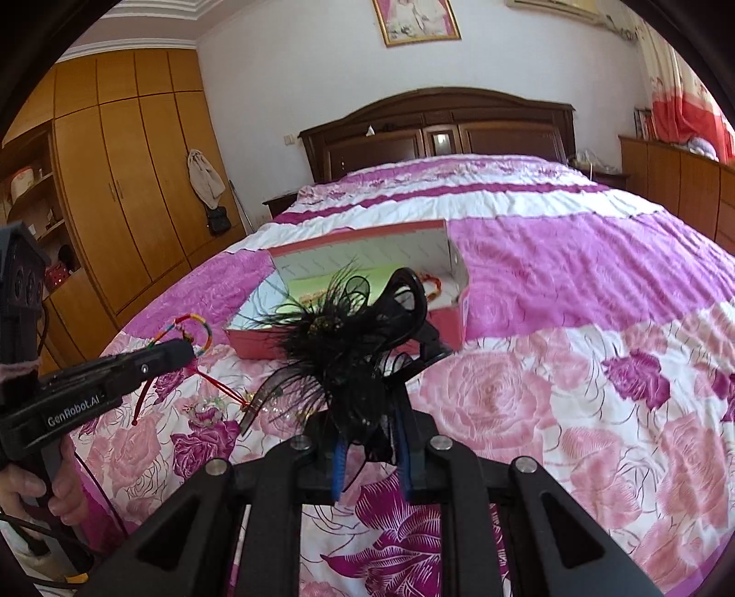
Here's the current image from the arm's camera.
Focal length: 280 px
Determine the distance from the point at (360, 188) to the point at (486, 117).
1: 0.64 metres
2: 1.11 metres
2: 1.11 metres
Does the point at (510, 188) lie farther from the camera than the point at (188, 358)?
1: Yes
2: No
1: Yes
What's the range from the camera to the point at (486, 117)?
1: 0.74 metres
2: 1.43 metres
2: 1.43 metres
